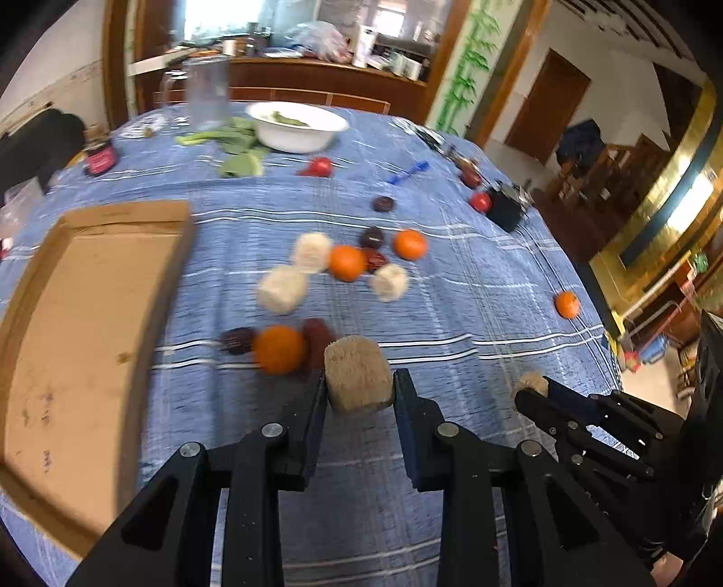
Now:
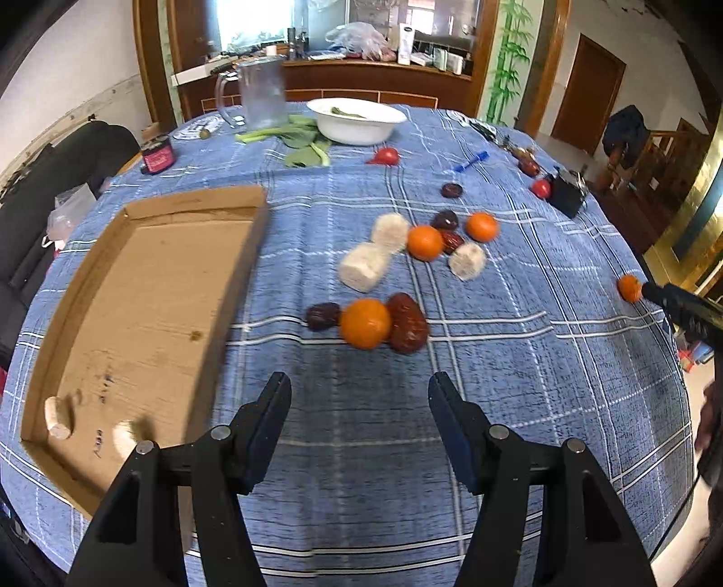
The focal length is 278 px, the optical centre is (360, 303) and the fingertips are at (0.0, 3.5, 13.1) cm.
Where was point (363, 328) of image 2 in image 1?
[276, 353]
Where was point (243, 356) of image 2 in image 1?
[166, 379]
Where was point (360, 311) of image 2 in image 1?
[273, 336]
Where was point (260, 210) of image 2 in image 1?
[186, 224]
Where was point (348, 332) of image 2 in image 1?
[262, 357]
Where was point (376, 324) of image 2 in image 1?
[288, 350]
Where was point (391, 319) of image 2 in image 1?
[304, 345]
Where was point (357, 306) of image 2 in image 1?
[270, 332]
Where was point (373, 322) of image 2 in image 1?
[285, 348]
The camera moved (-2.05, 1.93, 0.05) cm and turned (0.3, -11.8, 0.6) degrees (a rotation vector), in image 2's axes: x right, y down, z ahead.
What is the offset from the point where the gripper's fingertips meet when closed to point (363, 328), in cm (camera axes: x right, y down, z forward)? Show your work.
In image 1: (276, 353)
Lens distortion: too large to triangulate
Estimated depth ~ 17.4 cm
Right of the camera = (x - centre x) * depth / focal length = (363 - 360) * 17.4 / 278 = 0.2 cm
Down from the camera = (y - centre y) * depth / focal length = (328 - 303) * 17.4 / 278 = 1.6 cm
From the fingertips = (right, down, depth) - fingertips = (0.2, 1.6, 17.4) - (0.0, 3.5, 13.1) = (0.2, -1.9, 4.3) cm
Would the fingertips close on that exact spot? no
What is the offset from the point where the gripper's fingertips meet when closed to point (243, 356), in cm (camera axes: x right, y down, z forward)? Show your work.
In image 1: (166, 379)
Lens distortion: too large to triangulate
Estimated depth ~ 18.1 cm
Right of the camera ~ -8.2 cm
Down from the camera ~ 3.7 cm
From the fingertips = (right, down, depth) - fingertips = (-8.2, 3.7, 18.1) - (0.0, 3.5, 13.1) = (-8.2, 0.2, 5.0) cm
Would the fingertips close on that exact spot? no
